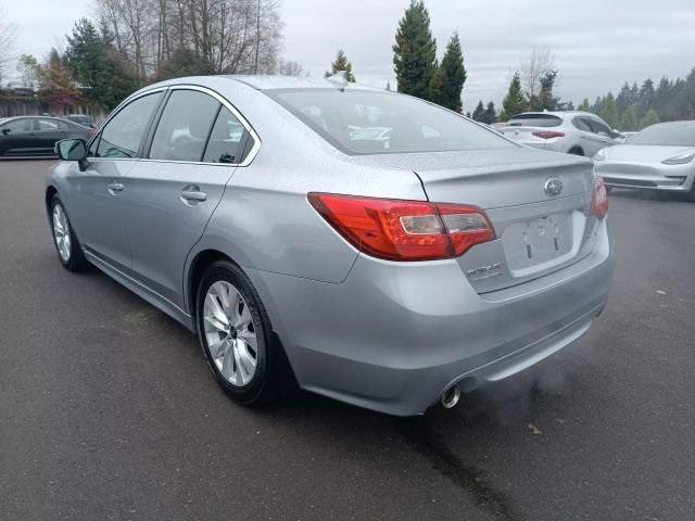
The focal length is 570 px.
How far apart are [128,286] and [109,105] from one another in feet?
150

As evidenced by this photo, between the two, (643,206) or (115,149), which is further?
(643,206)

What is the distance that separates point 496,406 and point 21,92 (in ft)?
172

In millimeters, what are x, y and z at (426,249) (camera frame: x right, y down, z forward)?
(277, -40, 2008)

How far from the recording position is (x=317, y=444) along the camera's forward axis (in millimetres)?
2473

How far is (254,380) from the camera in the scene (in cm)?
256

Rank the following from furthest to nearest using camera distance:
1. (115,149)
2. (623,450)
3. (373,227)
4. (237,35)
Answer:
(237,35), (115,149), (623,450), (373,227)

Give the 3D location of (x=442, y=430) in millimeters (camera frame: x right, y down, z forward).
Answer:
(430, 769, 2582)

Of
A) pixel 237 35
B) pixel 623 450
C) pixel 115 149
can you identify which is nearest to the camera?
pixel 623 450

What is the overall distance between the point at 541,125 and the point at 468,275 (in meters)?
11.0

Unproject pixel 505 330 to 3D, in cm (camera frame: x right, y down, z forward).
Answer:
(60, 27, 217)

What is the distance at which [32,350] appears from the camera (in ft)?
11.0

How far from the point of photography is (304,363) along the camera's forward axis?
2299 millimetres

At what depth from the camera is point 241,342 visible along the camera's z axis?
2.67 metres

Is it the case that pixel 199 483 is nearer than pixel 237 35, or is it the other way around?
pixel 199 483

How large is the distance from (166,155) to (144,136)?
0.40m

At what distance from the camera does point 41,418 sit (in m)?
2.63

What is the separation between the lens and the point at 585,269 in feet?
8.48

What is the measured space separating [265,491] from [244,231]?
1.04m

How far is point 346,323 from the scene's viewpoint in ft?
6.91

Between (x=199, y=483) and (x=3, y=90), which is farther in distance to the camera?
(x=3, y=90)

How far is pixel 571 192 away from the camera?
256cm

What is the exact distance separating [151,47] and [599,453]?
48.1 metres
